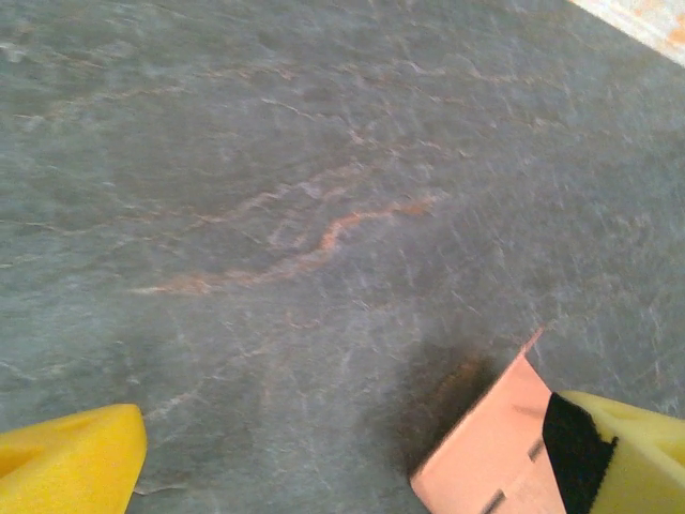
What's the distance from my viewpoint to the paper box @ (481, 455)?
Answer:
Estimated at 21.6 centimeters.
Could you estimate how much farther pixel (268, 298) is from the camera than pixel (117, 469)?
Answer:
Roughly 12.3 centimeters.
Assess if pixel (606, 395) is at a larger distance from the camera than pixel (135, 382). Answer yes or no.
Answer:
Yes.
